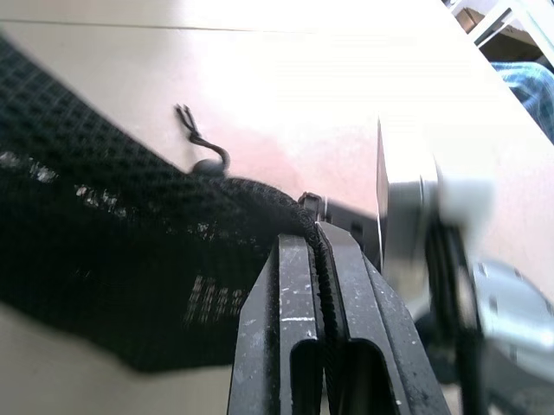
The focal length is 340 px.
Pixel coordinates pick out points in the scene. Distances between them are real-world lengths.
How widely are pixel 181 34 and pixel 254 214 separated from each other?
201mm

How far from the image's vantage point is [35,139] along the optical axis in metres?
0.100

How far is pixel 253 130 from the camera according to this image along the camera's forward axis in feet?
0.784

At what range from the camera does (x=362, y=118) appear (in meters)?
0.304

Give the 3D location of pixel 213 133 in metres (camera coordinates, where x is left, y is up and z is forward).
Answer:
(0.041, 0.049, 0.221)

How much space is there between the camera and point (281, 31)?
0.309 meters

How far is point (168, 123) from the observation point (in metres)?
0.208

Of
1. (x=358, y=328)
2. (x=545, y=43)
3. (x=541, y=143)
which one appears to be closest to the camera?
(x=358, y=328)

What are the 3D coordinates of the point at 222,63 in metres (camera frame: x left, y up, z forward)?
(0.040, 0.109, 0.254)

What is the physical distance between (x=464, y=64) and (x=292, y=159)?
395 millimetres

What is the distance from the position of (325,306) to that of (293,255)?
0.045 ft

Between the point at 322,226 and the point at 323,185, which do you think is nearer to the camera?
the point at 322,226

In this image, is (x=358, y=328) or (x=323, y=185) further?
(x=323, y=185)

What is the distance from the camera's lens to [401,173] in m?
0.104

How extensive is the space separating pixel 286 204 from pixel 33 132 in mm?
78

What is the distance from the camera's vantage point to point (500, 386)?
0.101m

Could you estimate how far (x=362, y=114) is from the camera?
307 mm
